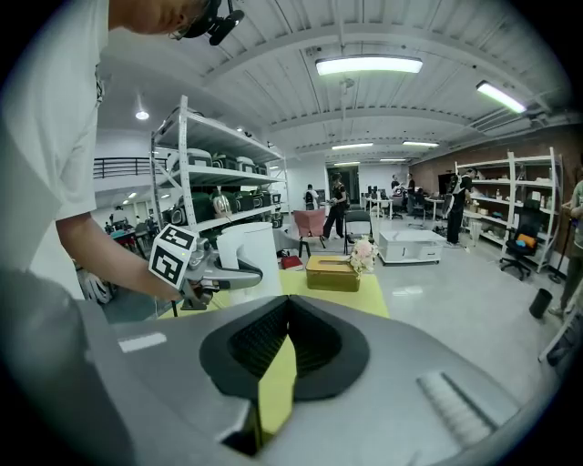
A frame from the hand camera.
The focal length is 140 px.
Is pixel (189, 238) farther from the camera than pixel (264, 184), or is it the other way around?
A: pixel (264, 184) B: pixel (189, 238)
A
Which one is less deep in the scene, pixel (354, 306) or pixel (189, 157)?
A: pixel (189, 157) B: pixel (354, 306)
B
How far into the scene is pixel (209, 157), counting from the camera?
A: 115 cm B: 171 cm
A
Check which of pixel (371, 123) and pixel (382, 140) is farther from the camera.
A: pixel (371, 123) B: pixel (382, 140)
B
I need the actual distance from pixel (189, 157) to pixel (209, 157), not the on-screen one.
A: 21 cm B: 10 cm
A
